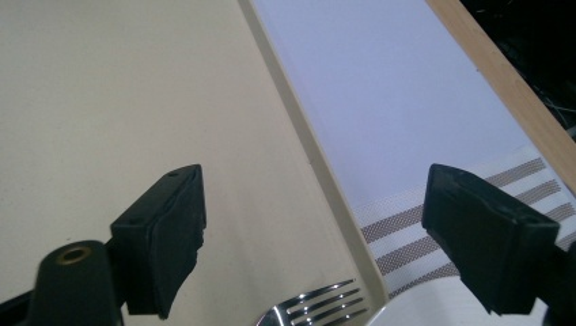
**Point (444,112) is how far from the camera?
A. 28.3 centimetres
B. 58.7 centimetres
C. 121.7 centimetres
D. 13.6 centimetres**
A

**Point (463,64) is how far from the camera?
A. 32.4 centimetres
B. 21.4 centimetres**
A

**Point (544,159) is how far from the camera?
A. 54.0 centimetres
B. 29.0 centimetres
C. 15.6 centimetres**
B

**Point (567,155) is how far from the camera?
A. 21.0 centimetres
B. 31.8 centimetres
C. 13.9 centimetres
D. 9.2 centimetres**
B

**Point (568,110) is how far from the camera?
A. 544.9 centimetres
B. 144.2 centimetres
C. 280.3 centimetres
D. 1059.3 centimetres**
B

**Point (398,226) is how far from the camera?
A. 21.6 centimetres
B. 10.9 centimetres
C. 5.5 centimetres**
A

